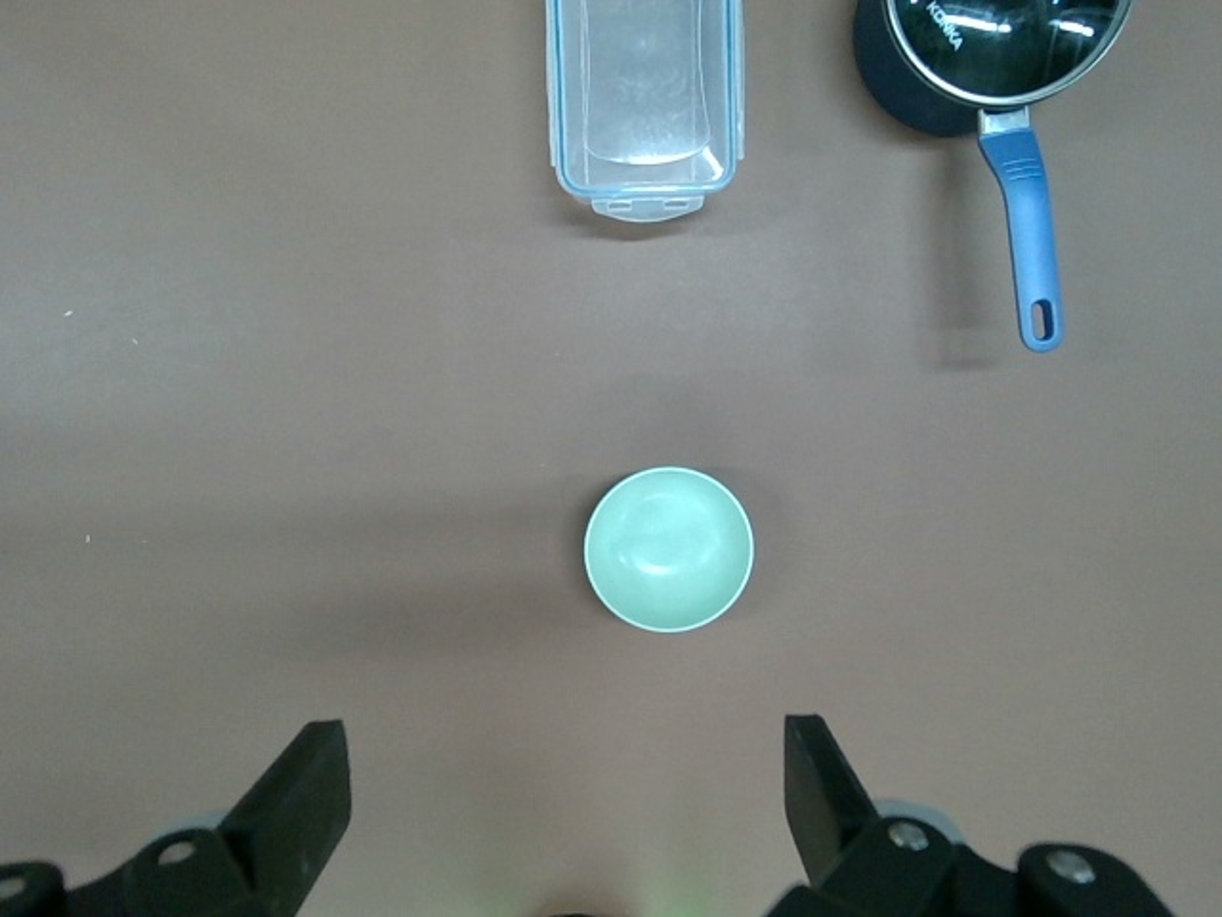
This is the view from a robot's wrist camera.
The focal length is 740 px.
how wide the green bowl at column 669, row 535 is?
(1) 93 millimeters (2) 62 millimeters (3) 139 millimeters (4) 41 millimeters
(3) 139 millimeters
